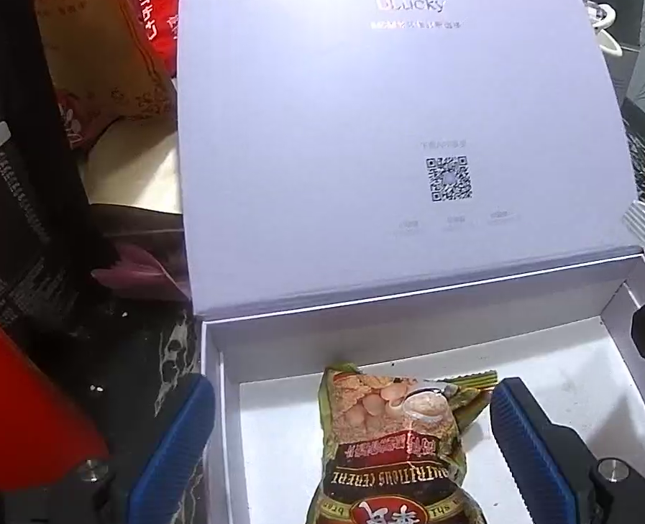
From the viewpoint of this photo, the surface at (558, 154) is 7 inches away.
The distance separating the surface at (44, 458) and the surface at (618, 136) is roughly 12 inches.
The distance separating the surface at (528, 459) and the surface at (294, 287) is roughly 4 inches.
Comparing the surface at (568, 452) and the surface at (373, 139), the more distant object is the surface at (373, 139).
The distance separating the surface at (558, 154) and the surface at (373, 139) is roughly 4 inches.
As far as I can tell, the surface at (44, 458) is 5 inches from the camera.
In camera coordinates, the surface at (618, 136) has a depth of 7 inches.
